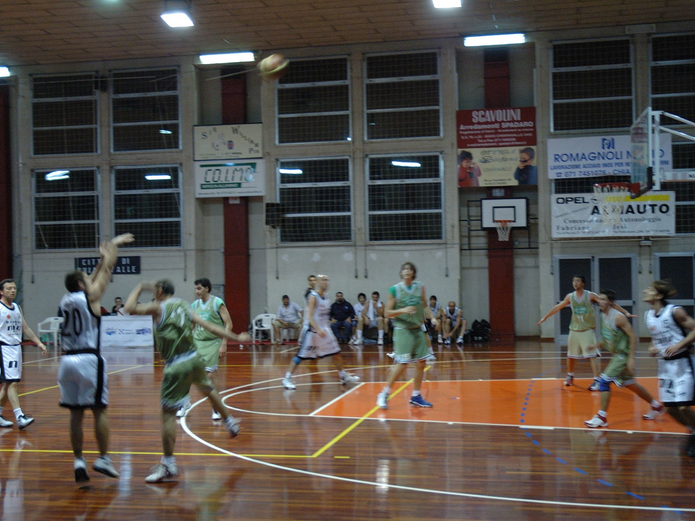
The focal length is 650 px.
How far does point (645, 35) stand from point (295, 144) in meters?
9.89

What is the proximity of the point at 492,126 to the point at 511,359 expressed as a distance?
7047 millimetres

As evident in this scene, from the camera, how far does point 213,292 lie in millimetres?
19817

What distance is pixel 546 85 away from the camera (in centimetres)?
1741

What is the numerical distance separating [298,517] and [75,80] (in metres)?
18.8

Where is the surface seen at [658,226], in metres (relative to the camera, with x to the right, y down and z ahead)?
(8.04, -0.87, 16.57)

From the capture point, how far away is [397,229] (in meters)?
18.3

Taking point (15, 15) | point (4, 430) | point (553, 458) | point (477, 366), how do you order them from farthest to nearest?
point (15, 15)
point (477, 366)
point (4, 430)
point (553, 458)

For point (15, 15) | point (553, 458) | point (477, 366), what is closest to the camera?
point (553, 458)

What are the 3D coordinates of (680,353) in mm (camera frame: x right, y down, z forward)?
(3079, 860, 5914)

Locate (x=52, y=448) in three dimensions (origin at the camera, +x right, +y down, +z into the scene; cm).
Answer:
(-311, 198, 688)

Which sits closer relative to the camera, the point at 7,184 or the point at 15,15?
the point at 15,15

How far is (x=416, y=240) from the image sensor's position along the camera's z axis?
18.1 metres

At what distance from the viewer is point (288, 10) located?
52.3 feet

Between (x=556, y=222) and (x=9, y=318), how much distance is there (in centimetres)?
1353

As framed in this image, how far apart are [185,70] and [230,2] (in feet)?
14.6

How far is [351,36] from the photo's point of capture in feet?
58.6

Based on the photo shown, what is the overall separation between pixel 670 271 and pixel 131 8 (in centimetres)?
1518

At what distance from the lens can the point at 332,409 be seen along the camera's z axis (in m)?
8.50

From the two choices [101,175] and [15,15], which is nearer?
[15,15]

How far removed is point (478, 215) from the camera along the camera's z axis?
18088 millimetres

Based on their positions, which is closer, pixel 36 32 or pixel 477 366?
pixel 477 366
